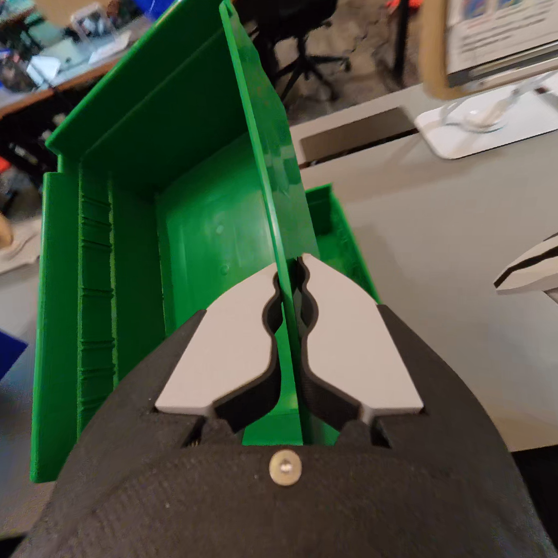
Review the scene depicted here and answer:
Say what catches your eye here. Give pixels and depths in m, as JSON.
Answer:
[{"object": "empty green bin", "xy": [192, 178], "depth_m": 0.301}]

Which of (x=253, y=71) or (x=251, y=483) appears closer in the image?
(x=251, y=483)

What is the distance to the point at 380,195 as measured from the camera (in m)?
0.523

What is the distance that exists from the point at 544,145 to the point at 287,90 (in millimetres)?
2030

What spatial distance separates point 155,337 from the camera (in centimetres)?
27.4

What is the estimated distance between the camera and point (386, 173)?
21.55 inches

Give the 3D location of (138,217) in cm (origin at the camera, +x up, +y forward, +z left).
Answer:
(6.7, 30.4, 15.3)

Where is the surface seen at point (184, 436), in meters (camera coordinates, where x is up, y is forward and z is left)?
(-0.034, 0.059, 0.020)

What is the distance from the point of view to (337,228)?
445 millimetres

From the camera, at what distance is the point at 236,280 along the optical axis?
9.74 inches

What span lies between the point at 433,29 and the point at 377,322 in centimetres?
49.9

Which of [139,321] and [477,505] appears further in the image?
[139,321]

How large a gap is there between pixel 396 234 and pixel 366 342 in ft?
1.447

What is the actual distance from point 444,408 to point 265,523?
0.046 metres

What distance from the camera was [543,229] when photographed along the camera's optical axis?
0.400m

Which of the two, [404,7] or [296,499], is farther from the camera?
[404,7]

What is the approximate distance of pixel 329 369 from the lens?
0.237 feet

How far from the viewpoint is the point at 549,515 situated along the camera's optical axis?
28.9cm
